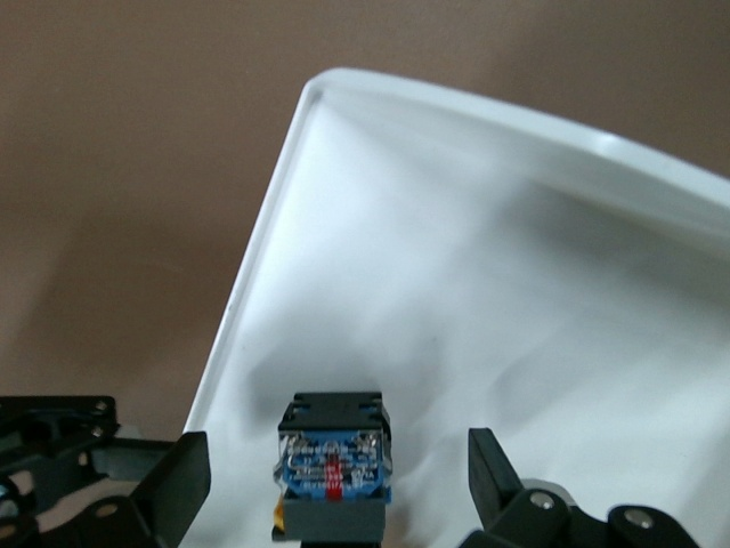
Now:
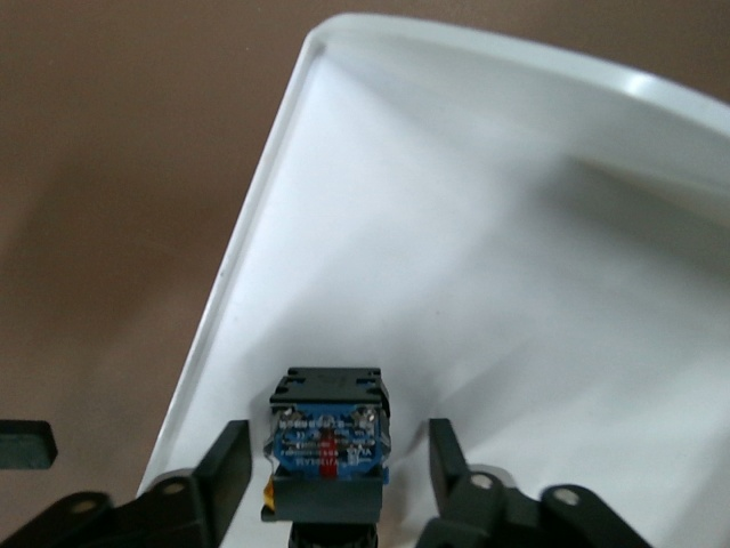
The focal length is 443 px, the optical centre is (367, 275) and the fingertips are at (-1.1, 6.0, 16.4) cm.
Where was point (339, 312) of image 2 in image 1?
[341, 340]
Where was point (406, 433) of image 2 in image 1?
[408, 451]
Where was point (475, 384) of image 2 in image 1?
[474, 401]
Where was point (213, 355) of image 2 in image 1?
[223, 383]
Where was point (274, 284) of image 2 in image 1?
[279, 317]
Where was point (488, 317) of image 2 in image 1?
[483, 342]
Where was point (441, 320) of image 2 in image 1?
[438, 344]
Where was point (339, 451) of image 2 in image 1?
[343, 475]
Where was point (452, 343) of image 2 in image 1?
[448, 365]
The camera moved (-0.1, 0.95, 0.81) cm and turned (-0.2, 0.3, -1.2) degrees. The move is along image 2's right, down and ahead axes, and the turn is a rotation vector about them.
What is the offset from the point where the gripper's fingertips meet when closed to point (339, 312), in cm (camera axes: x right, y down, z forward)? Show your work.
Same point in image 1: (341, 340)
Lens distortion: small
Without the rotation = (341, 340) rotated by (0.2, -0.3, 1.2) degrees = (337, 338)
Parallax in y = 338 - 312 = 26 px
Pixels from centre = 338 - 275 = 63 px
Depth = (focal length * move down - pixels from centre * move ahead) / parallax = (443 * 0.95 - 63 * 0.81) / 26 = (420.85 - 51.03) / 26 = 369.82 / 26 = 14.2 cm
Right of the camera = (x - centre x) * depth / focal length = (339 - 367) * 14.2 / 443 = -0.9 cm
Down from the camera = (y - centre y) * depth / focal length = (312 - 275) * 14.2 / 443 = 1.2 cm
Offset = (right, down, depth) - fingertips = (-0.9, 1.2, 14.2) - (-1.1, 6.0, 16.4) = (0.2, -4.8, -2.2) cm
Would the fingertips close on that exact spot? no
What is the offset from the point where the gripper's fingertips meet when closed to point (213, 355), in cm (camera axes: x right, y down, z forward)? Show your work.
Same point in image 1: (223, 383)
Lens distortion: small
Without the rotation = (223, 383) rotated by (0.2, -0.3, 1.2) degrees = (218, 378)
Parallax in y = 378 - 355 = 23 px
Pixels from centre = 378 - 275 = 103 px
Depth = (focal length * move down - pixels from centre * move ahead) / parallax = (443 * 0.95 - 103 * 0.81) / 23 = (420.85 - 83.43) / 23 = 337.42 / 23 = 14.7 cm
Right of the camera = (x - centre x) * depth / focal length = (213 - 367) * 14.7 / 443 = -5.1 cm
Down from the camera = (y - centre y) * depth / focal length = (355 - 275) * 14.7 / 443 = 2.7 cm
Offset = (right, down, depth) - fingertips = (-5.1, 2.7, 14.7) - (-1.1, 6.0, 16.4) = (-4.0, -3.3, -1.7) cm
Would the fingertips close on that exact spot? no
